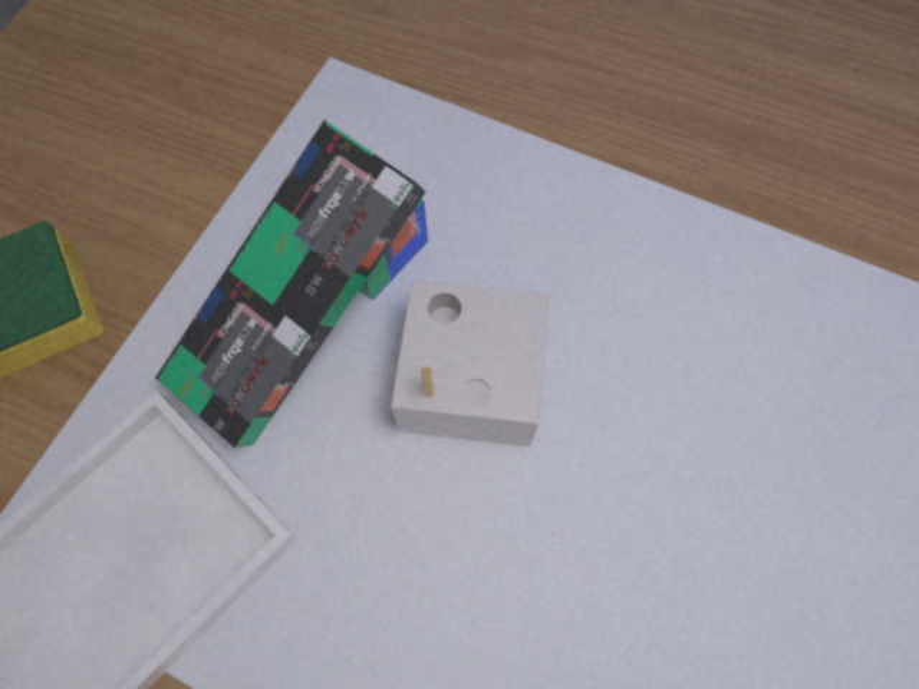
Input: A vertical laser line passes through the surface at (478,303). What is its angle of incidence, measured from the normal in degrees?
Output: 0
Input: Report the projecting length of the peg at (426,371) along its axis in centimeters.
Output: 3.2
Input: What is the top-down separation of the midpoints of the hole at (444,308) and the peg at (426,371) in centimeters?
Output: 4.9
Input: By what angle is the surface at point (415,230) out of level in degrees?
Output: 90
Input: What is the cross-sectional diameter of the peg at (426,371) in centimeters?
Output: 0.5
